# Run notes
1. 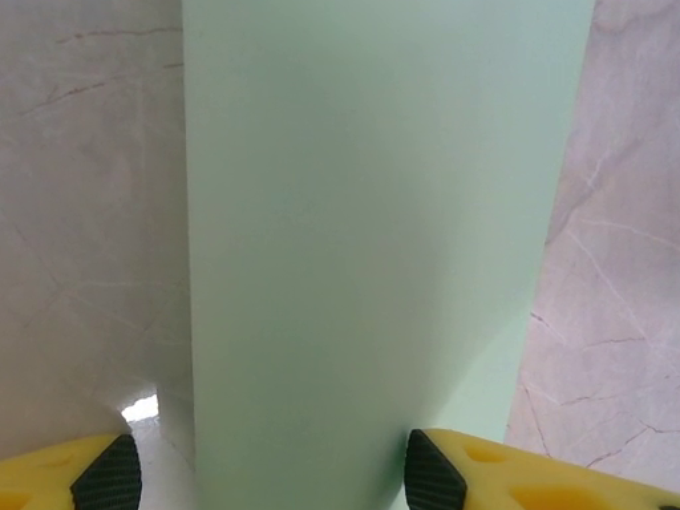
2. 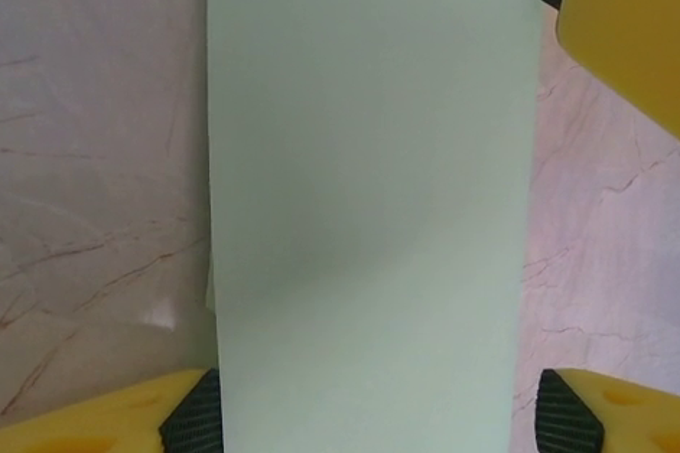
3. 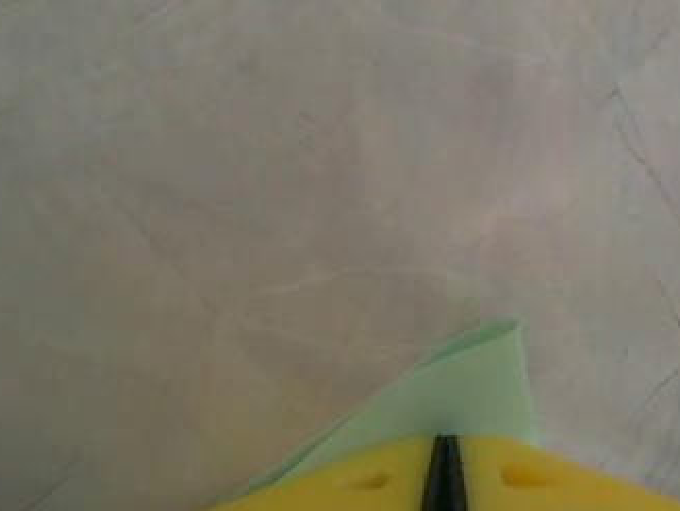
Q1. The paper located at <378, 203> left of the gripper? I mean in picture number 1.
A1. no

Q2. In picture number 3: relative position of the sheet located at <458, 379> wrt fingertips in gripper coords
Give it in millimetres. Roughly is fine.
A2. Move the gripper 2 mm right, 10 mm up and 4 mm forward.

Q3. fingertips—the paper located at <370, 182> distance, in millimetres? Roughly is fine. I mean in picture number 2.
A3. Looks like 42 mm.

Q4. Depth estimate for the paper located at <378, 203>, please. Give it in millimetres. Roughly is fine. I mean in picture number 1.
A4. About 95 mm from the camera.

